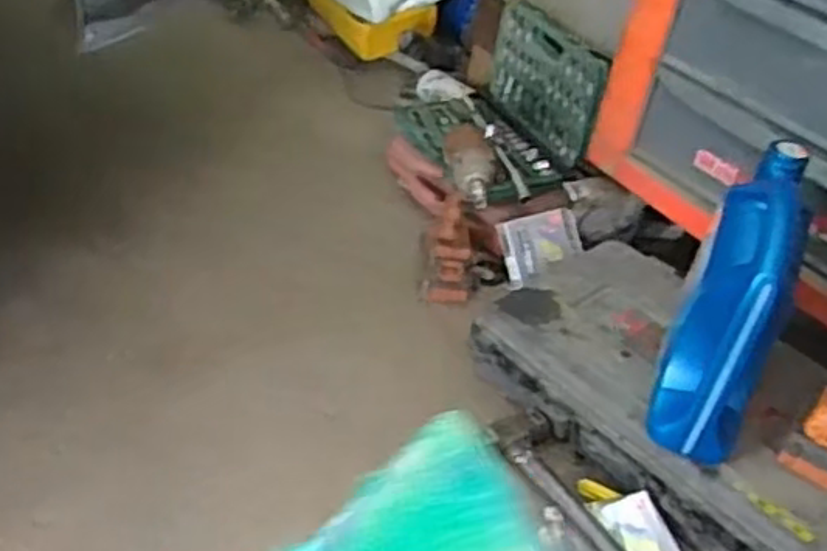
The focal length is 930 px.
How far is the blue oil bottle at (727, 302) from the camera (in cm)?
104.8
